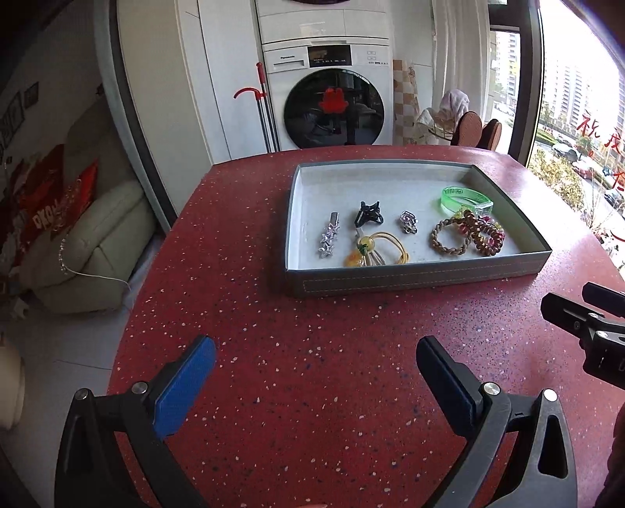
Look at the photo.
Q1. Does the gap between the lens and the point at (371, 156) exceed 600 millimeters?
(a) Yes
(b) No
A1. b

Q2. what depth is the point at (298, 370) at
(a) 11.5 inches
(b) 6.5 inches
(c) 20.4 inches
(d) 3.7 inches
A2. b

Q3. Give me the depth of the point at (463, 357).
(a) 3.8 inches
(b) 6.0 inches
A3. b

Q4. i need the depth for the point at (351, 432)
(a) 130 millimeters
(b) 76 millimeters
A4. a

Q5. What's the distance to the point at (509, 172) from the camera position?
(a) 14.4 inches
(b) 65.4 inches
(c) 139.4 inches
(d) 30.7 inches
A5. a

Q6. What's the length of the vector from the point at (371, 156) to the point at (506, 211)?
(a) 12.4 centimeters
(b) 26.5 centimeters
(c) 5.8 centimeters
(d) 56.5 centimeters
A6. b

